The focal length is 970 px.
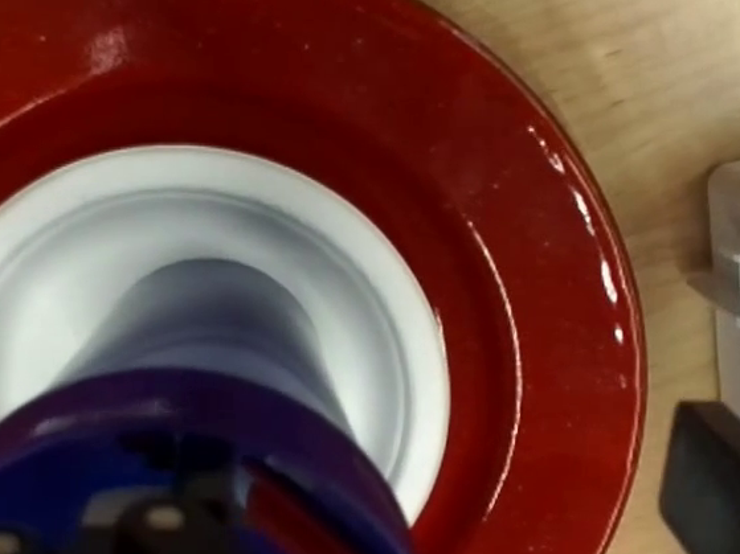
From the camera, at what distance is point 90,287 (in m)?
0.27

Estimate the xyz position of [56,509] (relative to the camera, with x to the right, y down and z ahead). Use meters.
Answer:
(-0.048, 0.036, 0.144)

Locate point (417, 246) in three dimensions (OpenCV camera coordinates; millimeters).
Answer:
(13, -8, 270)

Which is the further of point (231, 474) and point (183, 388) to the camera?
point (183, 388)

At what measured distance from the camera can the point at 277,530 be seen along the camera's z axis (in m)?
0.14

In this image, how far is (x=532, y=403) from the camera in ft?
0.92

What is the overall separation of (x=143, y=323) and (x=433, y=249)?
0.288 feet

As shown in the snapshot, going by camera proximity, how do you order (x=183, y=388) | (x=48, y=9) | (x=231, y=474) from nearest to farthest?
(x=231, y=474), (x=183, y=388), (x=48, y=9)

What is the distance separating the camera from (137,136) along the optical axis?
255 millimetres

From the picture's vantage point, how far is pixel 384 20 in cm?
24.6

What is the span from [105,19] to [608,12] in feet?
0.43

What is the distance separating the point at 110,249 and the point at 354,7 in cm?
9.2

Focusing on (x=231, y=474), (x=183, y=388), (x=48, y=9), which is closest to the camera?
(x=231, y=474)

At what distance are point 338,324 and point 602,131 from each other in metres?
0.09

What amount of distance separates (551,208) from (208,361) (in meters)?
0.12

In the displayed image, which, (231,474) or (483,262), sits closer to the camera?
(231,474)

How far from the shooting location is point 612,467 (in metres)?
0.28

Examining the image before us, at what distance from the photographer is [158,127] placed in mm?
255

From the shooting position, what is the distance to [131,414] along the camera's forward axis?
0.15m

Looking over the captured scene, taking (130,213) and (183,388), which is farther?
(130,213)

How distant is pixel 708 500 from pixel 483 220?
124mm

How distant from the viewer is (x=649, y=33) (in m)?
0.27

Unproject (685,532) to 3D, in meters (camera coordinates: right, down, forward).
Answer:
(0.052, 0.042, 0.164)
